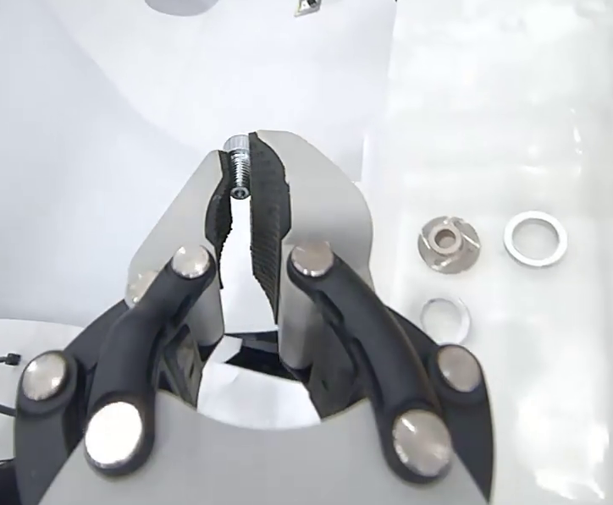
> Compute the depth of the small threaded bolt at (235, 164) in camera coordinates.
12.3 centimetres, roughly.
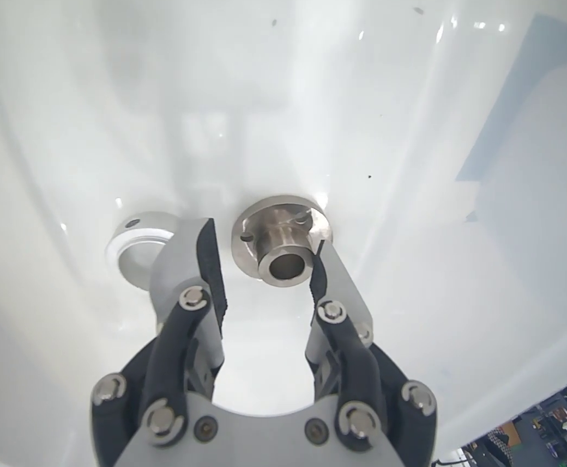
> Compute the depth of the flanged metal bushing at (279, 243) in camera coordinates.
12.7 centimetres, roughly.
